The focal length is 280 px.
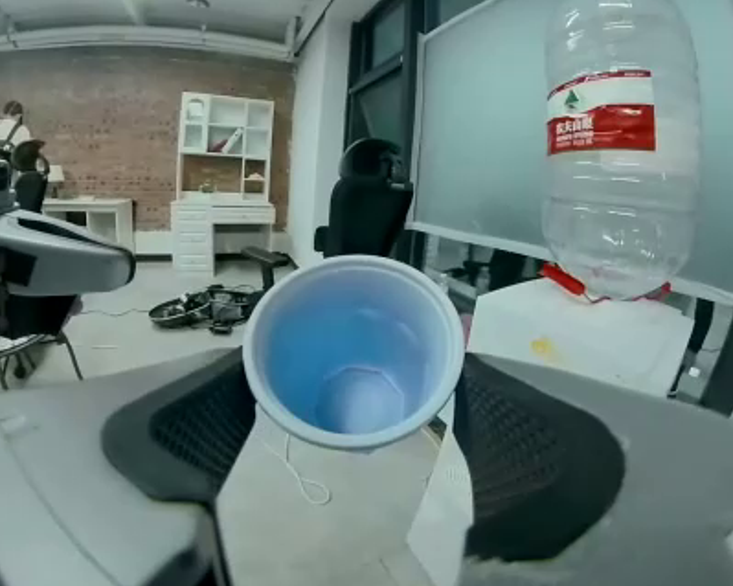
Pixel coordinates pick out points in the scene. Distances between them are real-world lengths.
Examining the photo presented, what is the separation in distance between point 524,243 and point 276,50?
121.47 inches

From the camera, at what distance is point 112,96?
5.798ft

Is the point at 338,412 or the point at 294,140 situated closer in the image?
the point at 338,412

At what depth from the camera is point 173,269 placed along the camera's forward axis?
2537 millimetres

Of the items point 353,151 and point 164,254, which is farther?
point 164,254

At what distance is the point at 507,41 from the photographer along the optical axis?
0.84 meters

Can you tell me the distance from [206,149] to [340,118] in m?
1.50

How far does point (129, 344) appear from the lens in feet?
4.49

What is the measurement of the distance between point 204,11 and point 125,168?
1889 millimetres

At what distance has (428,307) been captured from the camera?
10.0cm

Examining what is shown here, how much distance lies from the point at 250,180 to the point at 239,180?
4.92 inches

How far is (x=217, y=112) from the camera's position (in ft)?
7.43

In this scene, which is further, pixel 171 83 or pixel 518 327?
pixel 171 83

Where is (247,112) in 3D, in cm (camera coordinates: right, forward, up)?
(-128.6, 237.5, 186.3)

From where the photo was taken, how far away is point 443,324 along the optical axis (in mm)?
95

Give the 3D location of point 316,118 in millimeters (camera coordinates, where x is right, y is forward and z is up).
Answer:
(-429, 2054, 1492)

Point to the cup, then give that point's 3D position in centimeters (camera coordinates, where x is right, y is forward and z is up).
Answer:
(353, 349), at (-0.5, 11.5, -2.3)

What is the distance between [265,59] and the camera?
7.649ft
